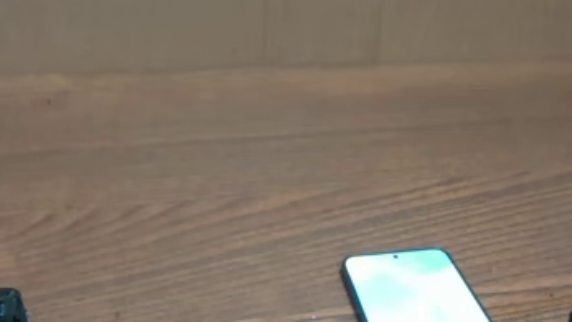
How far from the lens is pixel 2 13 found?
540 mm

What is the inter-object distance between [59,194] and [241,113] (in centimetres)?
19.9

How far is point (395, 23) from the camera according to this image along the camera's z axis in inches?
25.77

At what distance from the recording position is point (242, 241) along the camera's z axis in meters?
0.37

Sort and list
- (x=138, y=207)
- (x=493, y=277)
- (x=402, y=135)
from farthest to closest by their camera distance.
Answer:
(x=402, y=135)
(x=138, y=207)
(x=493, y=277)

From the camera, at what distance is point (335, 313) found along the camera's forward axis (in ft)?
1.07

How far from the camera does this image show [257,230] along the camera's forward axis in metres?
0.39

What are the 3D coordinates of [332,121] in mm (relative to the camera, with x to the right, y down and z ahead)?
(47, -41, 533)

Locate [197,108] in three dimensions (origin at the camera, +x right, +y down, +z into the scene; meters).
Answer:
(-0.090, -0.054, 0.538)

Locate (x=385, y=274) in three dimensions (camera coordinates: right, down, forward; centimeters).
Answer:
(6.4, 7.2, 34.4)

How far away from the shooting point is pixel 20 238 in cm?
36.0

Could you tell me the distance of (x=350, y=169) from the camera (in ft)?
1.51

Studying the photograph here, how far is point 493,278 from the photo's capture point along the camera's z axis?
358mm

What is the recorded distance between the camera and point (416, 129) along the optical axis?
532 mm

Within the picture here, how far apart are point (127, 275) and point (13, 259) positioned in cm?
7.6

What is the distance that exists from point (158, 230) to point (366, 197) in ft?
0.54

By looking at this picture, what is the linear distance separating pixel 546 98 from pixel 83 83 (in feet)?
1.75

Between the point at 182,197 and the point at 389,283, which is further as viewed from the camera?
the point at 182,197

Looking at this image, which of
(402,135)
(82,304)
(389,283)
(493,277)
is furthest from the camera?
(402,135)

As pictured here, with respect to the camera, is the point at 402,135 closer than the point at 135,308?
No

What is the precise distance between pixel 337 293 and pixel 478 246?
0.12 meters

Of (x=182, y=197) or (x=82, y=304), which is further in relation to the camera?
(x=182, y=197)

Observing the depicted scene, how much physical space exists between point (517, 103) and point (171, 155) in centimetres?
39.7
